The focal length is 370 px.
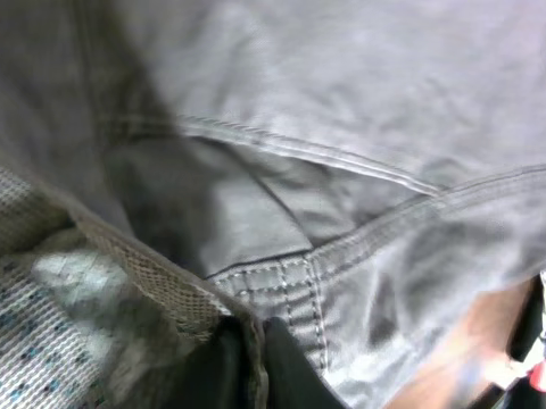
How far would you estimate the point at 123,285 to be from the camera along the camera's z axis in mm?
125

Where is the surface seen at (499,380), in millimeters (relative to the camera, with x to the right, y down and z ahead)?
(398, 310, 668)

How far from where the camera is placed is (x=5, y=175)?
99mm

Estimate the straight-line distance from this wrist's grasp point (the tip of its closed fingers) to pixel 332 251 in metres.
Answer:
0.119

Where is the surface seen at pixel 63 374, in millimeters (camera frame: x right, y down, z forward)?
(-67, 54, 113)

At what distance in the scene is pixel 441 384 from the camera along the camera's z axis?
0.448 meters

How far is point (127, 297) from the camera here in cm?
12.6

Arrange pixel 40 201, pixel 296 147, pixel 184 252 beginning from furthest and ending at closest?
pixel 296 147, pixel 184 252, pixel 40 201

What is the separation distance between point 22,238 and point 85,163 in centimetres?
3.0

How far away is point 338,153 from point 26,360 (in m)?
0.157

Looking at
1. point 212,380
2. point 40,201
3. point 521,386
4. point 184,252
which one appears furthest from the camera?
point 521,386

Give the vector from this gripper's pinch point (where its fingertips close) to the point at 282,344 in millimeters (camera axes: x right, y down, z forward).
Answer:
(8, -6, -20)

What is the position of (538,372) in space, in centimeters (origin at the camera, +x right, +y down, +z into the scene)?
(46.1, 29.2, 66.4)

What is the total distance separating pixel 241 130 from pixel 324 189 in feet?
0.205

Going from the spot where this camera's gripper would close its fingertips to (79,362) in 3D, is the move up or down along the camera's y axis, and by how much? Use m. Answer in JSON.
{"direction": "down", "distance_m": 0.018}

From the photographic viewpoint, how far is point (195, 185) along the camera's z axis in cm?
14.1

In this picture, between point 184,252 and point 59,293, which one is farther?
point 184,252

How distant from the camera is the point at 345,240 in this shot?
8.40 inches

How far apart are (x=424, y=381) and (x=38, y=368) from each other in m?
0.401

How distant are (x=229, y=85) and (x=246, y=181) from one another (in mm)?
40

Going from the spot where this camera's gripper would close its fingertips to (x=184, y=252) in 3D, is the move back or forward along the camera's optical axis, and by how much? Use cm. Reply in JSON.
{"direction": "forward", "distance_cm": 5.0}

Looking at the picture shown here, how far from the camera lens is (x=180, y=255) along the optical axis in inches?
5.67

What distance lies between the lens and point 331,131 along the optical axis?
186 mm

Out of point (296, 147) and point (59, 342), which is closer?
point (59, 342)

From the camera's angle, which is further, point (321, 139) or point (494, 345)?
point (494, 345)

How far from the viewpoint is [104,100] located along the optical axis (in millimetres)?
117

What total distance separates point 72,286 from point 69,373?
0.028 meters
